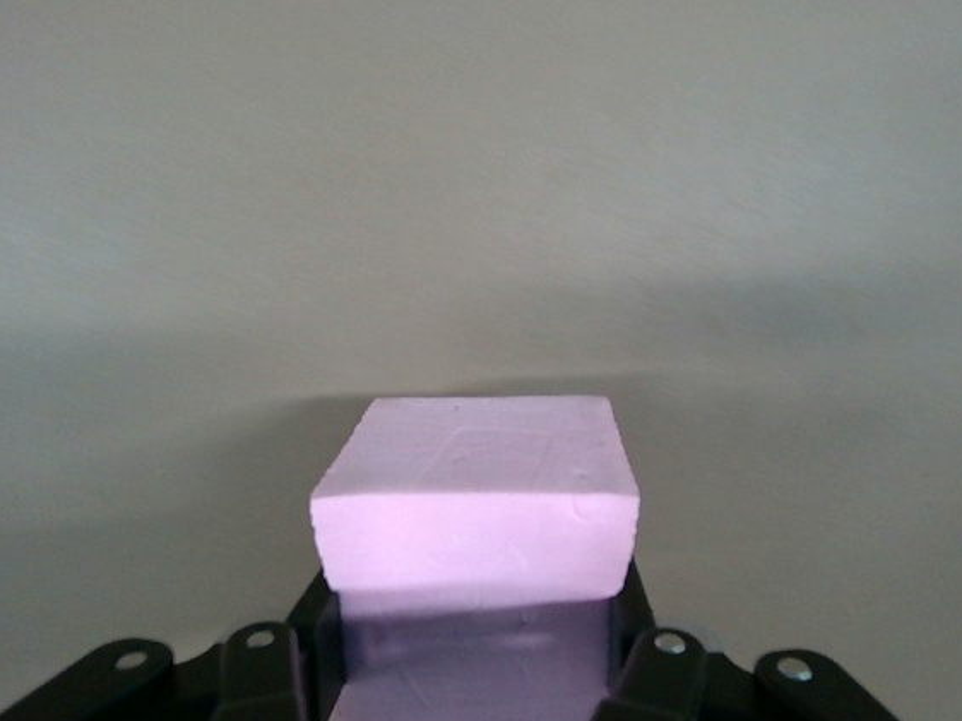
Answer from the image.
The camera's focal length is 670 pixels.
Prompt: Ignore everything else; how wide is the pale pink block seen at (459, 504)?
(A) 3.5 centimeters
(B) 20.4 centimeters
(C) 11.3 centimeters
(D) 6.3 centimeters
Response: (D)

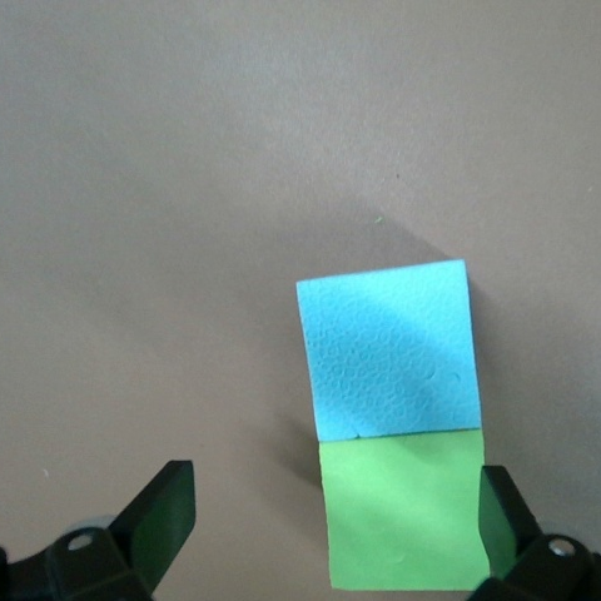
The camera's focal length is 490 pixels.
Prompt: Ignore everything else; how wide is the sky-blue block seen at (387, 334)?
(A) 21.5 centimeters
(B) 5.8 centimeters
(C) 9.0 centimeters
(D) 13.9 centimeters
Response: (B)

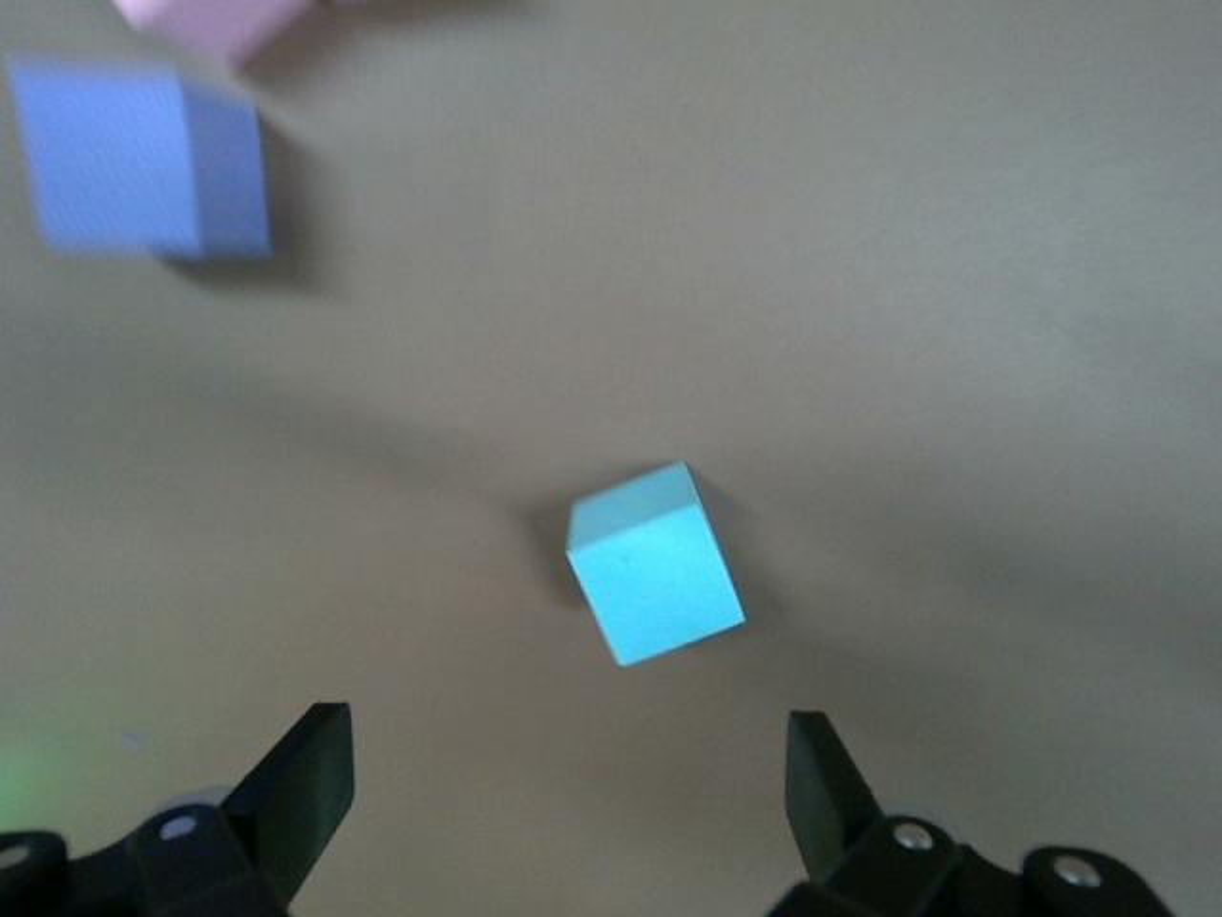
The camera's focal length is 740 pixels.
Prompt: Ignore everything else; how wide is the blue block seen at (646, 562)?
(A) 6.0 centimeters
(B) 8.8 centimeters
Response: (A)

